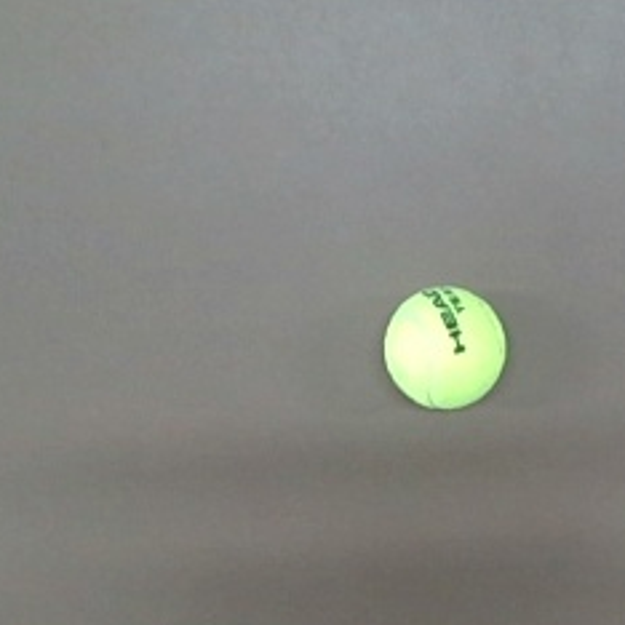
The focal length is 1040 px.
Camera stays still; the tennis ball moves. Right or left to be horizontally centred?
left

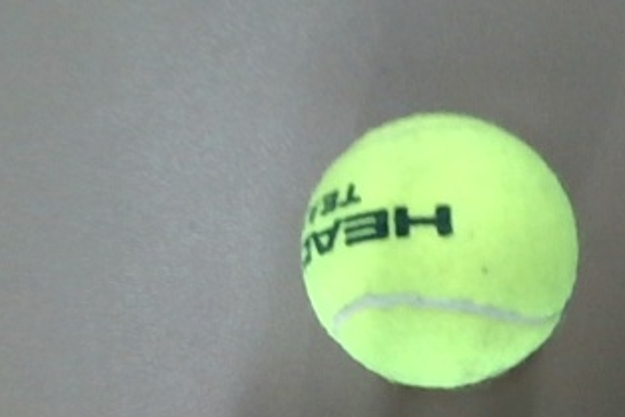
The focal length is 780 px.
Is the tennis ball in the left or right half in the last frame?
right

